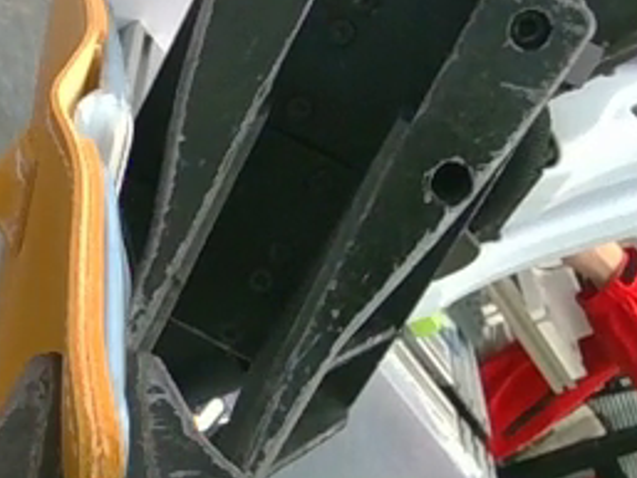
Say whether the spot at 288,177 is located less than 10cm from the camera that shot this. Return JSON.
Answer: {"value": false}
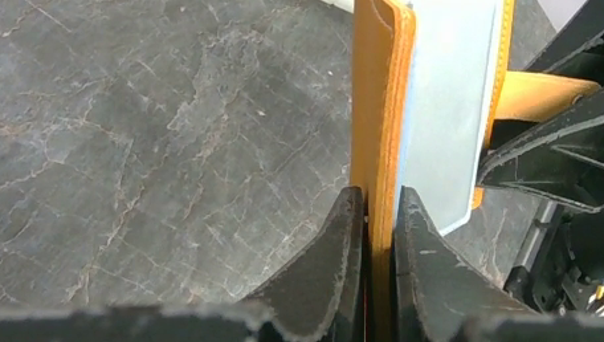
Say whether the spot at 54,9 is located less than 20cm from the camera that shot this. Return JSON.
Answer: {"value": false}
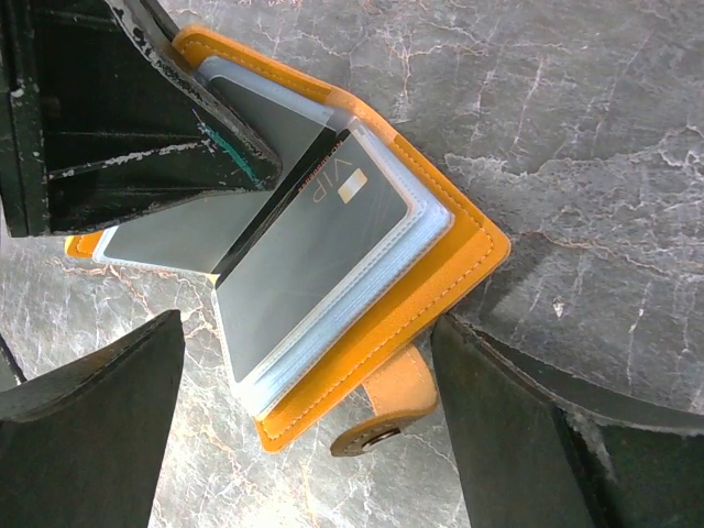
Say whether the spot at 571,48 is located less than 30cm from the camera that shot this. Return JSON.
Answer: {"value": true}
